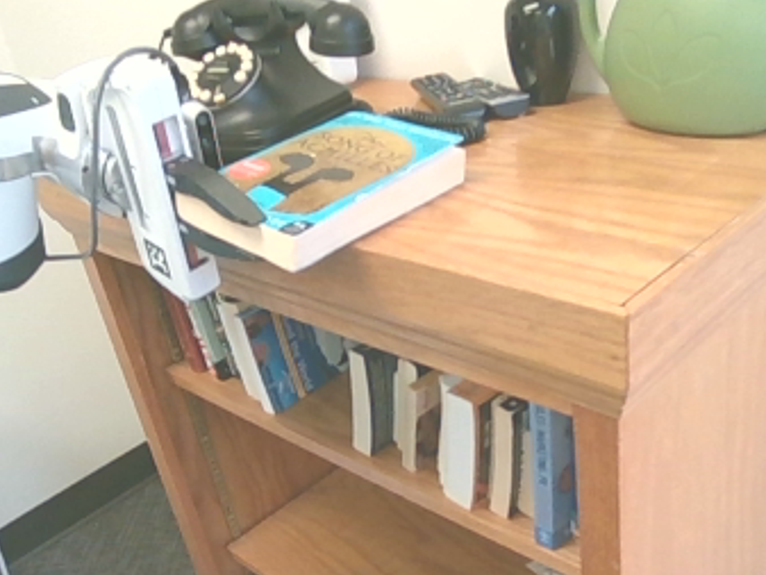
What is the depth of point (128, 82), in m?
0.634
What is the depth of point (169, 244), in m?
0.726
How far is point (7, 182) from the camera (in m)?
0.725
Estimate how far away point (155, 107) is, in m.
0.650
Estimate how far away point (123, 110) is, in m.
0.655
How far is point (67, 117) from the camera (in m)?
0.700
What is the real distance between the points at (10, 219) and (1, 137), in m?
0.068
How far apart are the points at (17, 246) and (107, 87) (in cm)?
18.5
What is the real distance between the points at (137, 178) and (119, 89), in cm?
8.0
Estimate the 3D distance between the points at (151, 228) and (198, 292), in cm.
6.5
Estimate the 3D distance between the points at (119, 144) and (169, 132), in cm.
5.0
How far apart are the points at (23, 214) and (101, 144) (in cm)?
10.6
